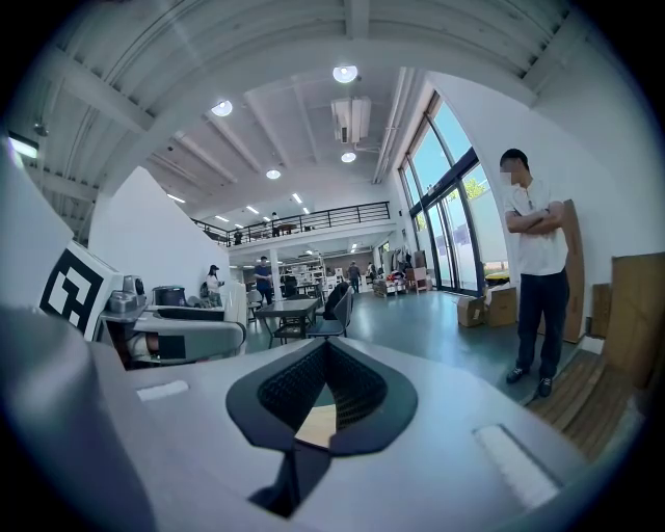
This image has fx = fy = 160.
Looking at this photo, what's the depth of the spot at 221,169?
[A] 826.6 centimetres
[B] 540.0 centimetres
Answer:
B
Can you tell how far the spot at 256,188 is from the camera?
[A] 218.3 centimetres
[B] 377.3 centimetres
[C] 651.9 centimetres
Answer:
C
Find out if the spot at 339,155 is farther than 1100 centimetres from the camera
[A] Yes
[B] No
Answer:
B
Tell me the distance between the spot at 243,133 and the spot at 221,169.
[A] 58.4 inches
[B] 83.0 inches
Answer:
B
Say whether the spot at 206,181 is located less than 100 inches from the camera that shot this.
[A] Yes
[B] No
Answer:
B
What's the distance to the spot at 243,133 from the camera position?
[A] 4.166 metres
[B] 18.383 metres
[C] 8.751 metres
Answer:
A
